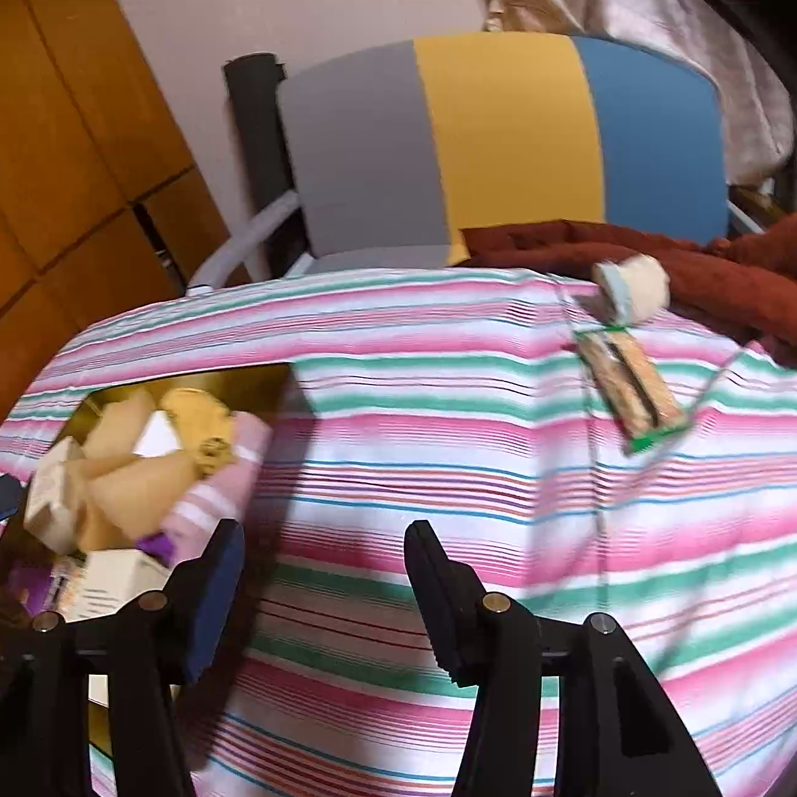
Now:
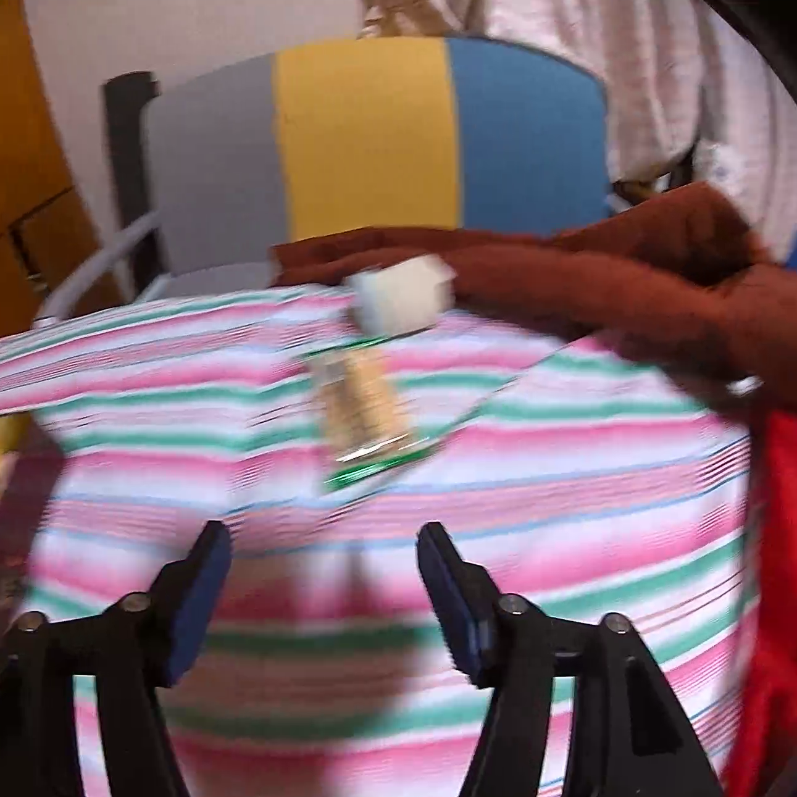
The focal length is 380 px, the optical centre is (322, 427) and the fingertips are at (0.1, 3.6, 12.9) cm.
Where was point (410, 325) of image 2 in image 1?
[638, 317]
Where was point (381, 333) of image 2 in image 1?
[620, 321]
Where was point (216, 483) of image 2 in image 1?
[517, 448]
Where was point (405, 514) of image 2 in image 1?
[683, 477]
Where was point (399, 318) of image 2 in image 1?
[634, 309]
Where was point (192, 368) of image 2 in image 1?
[451, 337]
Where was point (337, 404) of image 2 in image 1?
[623, 380]
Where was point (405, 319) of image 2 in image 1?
[638, 310]
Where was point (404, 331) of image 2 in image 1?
[632, 322]
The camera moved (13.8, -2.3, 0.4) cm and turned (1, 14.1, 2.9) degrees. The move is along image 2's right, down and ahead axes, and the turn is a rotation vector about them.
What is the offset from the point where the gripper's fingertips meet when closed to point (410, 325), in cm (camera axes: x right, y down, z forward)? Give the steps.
In image 1: (638, 317)
Lens distortion: too large to triangulate
Depth ≈ 28.4 cm
Right of the camera ≈ 6.9 cm
Down from the camera ≈ -8.0 cm
From the fingertips = (right, down, depth) − fingertips = (6.9, -8.0, 28.4) − (0.1, 3.6, 12.9) = (6.8, -11.6, 15.5) cm
Between the fingers? no
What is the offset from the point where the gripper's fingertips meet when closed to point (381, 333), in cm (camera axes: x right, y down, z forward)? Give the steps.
In image 1: (620, 321)
Lens distortion: too large to triangulate
Depth ≈ 28.5 cm
Right of the camera ≈ 4.6 cm
Down from the camera ≈ -7.2 cm
From the fingertips = (right, down, depth) − fingertips = (4.6, -7.2, 28.5) − (0.1, 3.6, 12.9) = (4.5, -10.8, 15.6) cm
Between the fingers? no
